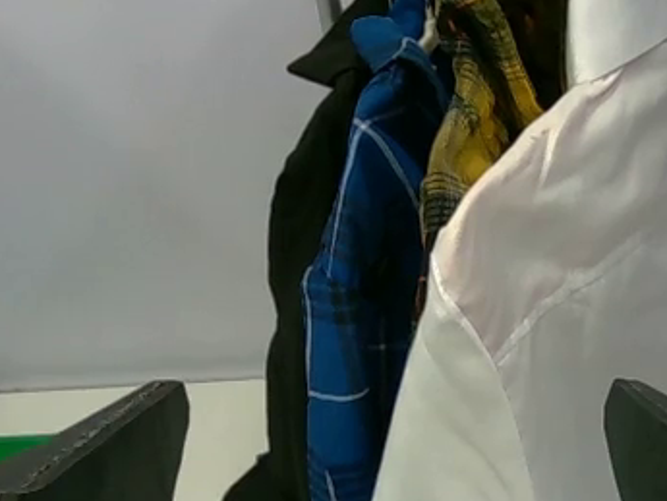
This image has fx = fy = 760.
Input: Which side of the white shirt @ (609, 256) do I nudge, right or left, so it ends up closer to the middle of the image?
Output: right
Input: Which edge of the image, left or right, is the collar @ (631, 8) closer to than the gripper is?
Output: right
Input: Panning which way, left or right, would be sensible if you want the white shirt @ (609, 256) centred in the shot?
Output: right
